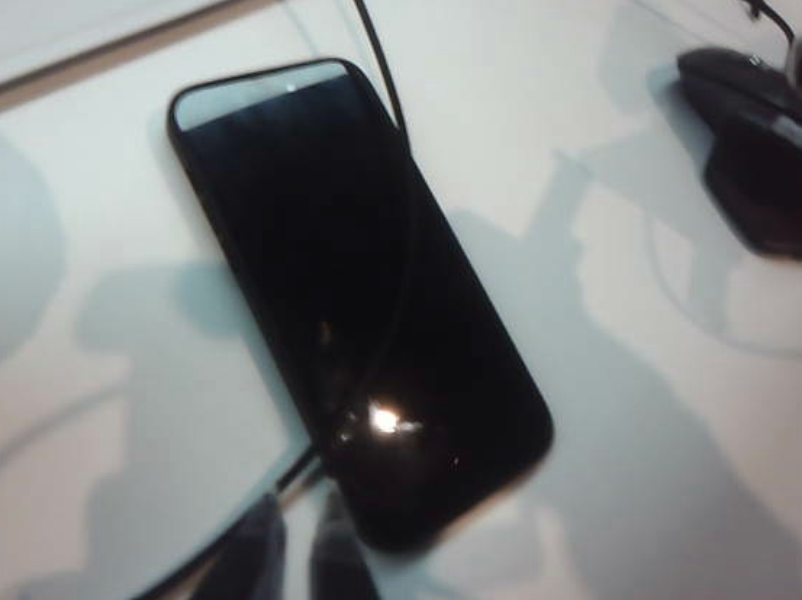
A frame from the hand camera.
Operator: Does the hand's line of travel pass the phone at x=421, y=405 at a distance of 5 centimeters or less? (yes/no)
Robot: no
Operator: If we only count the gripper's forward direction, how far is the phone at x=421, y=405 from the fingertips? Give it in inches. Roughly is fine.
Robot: 4 inches from the fingertips.
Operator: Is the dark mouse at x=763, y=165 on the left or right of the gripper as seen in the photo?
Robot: Should be right.
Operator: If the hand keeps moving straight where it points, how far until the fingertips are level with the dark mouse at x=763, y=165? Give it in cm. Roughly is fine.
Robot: Around 23 centimeters forward.
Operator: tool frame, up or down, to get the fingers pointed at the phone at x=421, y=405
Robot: It's down.
